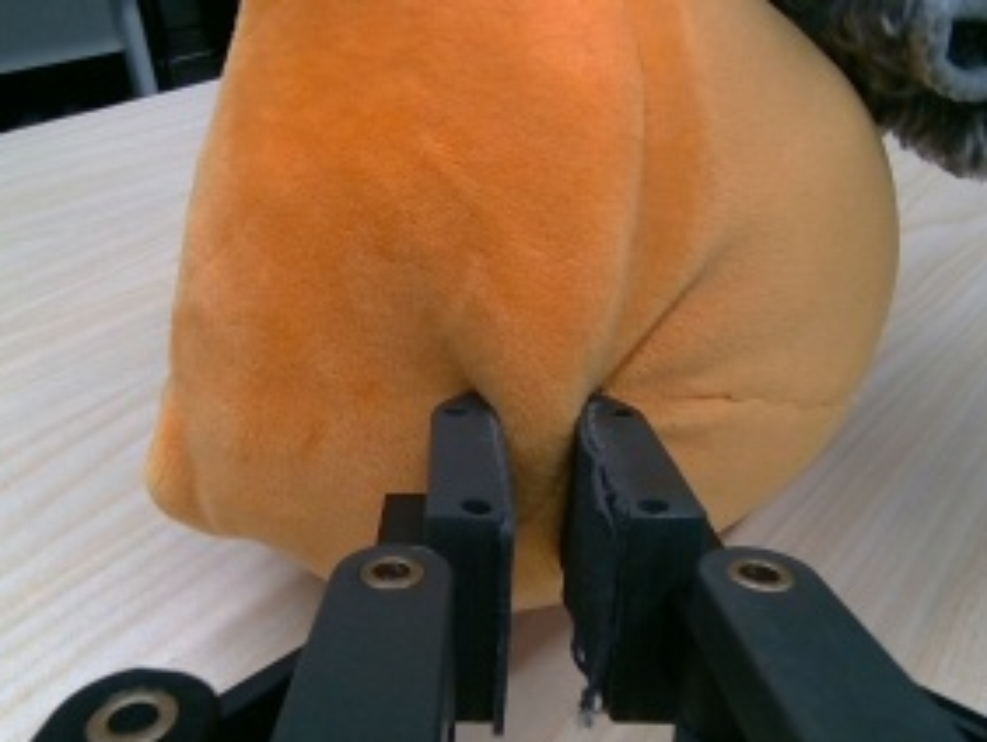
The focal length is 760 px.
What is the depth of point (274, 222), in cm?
11.7
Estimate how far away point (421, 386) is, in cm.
10.1
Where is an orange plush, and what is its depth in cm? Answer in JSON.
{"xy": [512, 264], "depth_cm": 11.1}
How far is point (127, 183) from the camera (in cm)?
31.9
